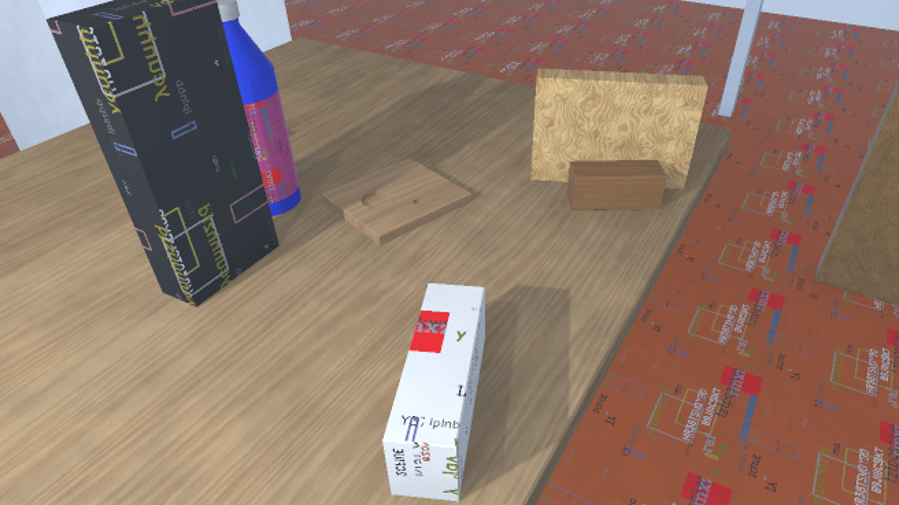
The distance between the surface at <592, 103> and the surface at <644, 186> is 0.097 metres.
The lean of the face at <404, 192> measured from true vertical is 90°.
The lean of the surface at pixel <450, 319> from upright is 90°.
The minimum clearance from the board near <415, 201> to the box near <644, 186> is 0.100 metres.
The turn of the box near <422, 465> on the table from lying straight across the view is 81°.
